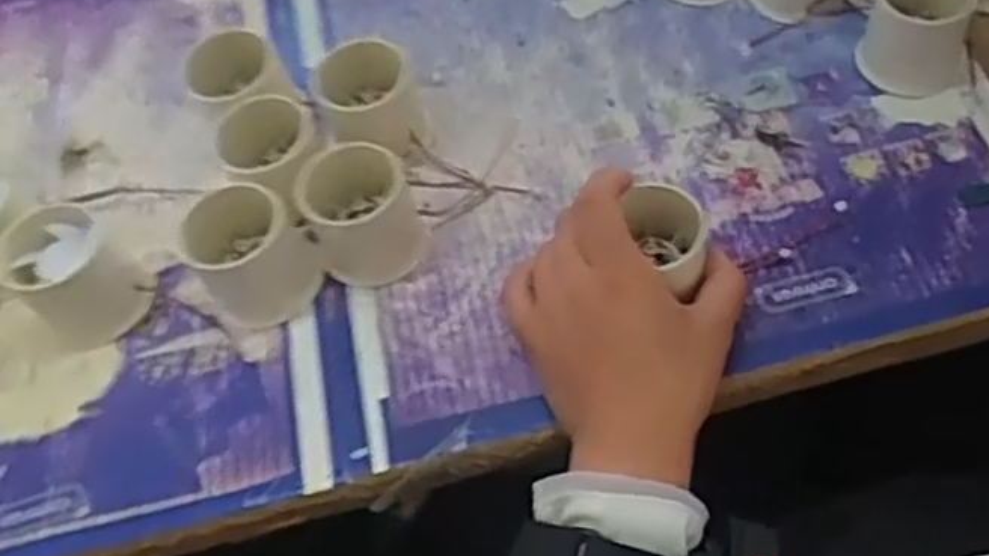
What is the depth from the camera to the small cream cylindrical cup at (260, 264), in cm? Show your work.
Edges: (206, 193), (293, 319)
Real size parallel to the image plane: about 7.7 cm
Size in pixels = sqrt((293 - 206)^2 + (319 - 193)^2) = 153 px
Focal length: about 1000 px
Distance from the camera = focal length * real size / size in pixels = 1000 * 7.7 / 153 = 50.3 cm
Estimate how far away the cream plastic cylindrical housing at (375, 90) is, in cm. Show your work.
Edges: (371, 37), (371, 143)
Real size parallel to the image plane: about 5.8 cm
Size in pixels = 143 - 37 = 106 px
Distance from the camera = focal length * real size / size in pixels = 1000 * 5.8 / 106 = 54.7 cm
